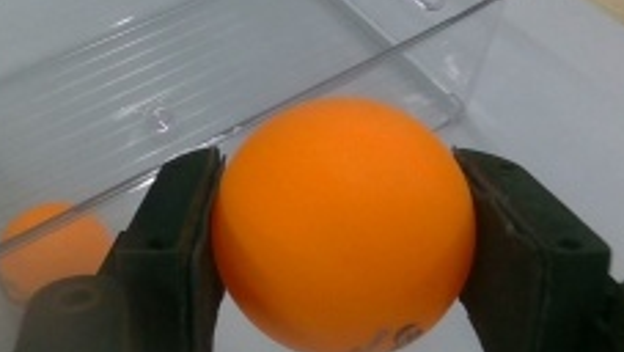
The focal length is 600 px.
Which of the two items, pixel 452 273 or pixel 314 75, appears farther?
pixel 314 75

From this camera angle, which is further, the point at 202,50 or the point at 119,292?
the point at 202,50

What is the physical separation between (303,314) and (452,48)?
0.17 metres

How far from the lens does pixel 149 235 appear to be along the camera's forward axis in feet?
0.25

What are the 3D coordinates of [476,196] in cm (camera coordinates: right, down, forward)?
(2.4, 0.3, 8.8)

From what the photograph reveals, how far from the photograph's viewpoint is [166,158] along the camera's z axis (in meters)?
0.27

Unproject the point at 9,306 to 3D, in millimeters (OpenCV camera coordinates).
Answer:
(-93, 40, 180)

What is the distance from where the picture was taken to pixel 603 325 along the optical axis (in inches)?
2.85

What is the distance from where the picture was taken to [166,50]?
306 millimetres

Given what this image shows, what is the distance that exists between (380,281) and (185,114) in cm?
22.0

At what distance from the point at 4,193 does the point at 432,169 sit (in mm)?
227

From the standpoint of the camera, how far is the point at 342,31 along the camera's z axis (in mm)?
316

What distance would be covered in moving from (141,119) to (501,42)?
18.8cm

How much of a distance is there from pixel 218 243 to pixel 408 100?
0.537 ft

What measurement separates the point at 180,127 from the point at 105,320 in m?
0.22

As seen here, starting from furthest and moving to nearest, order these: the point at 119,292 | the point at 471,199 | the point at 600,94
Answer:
1. the point at 600,94
2. the point at 471,199
3. the point at 119,292

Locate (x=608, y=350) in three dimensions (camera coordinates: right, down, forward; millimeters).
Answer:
(34, 20, 71)

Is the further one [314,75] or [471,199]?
[314,75]

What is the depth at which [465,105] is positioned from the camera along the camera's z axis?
0.28 meters

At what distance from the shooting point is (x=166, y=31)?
31.4 cm

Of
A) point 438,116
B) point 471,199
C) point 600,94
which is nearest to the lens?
point 471,199

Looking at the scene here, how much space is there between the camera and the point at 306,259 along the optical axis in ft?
0.26

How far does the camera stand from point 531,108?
289 mm
